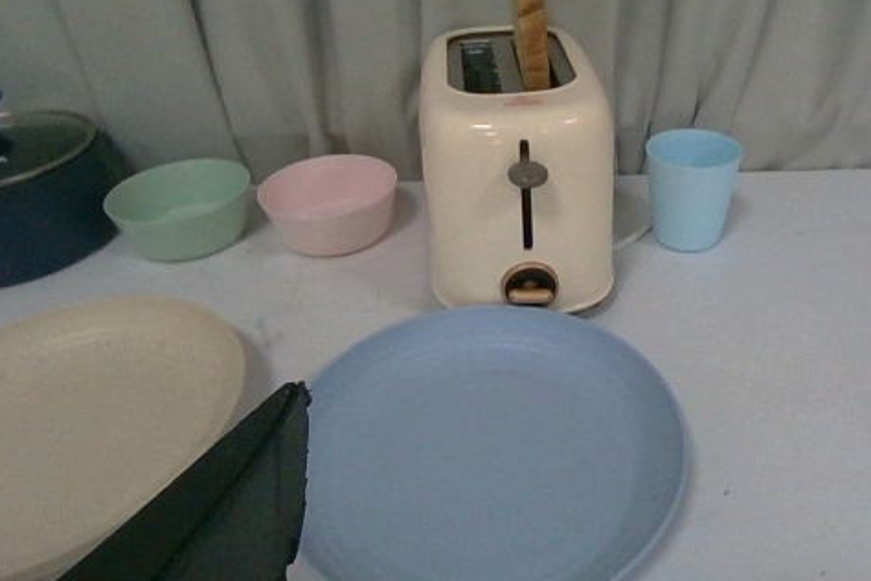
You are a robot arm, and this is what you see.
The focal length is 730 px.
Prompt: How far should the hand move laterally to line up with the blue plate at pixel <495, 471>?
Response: 0.9 in left, roughly.

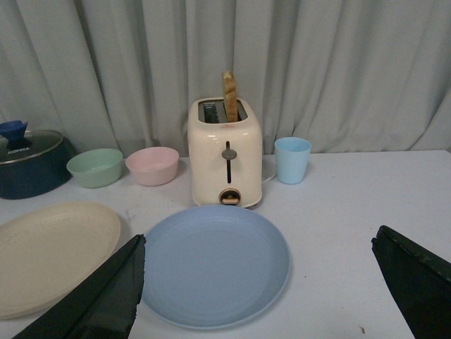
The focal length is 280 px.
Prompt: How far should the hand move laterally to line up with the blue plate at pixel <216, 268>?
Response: 0.9 in left, roughly.

